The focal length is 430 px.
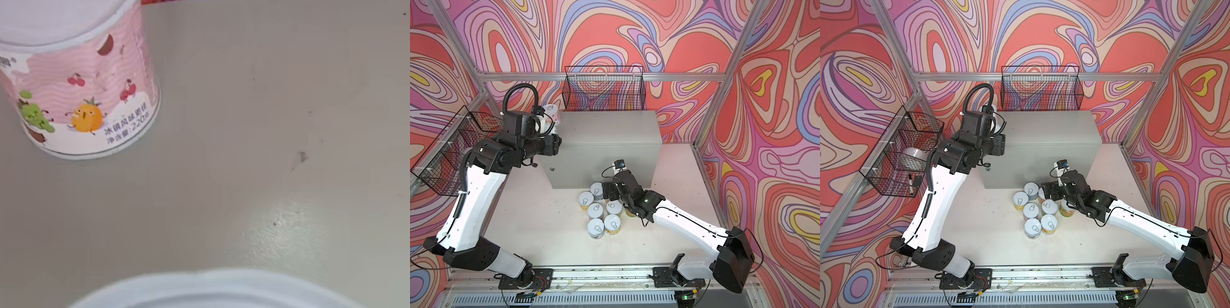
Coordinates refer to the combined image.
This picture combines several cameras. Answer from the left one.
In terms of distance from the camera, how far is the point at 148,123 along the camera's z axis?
22.5cm

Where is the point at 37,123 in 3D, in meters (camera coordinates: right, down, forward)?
(-0.076, -0.011, 0.201)

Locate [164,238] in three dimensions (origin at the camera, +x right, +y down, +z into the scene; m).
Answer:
(-0.018, 0.036, 0.187)

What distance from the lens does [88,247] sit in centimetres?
18.5

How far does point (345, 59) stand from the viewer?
0.827 ft

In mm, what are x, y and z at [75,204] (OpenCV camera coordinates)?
(-60, 23, 200)

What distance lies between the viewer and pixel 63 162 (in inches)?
8.48

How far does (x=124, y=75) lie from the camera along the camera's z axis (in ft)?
0.640

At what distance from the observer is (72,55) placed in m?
0.175

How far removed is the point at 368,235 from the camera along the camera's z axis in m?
0.184

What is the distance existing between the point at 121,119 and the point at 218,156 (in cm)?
5.0

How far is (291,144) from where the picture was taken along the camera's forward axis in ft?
0.712

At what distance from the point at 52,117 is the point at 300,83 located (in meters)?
0.130

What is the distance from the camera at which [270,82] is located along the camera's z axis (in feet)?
0.800

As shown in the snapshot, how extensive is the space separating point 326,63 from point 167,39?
0.306ft
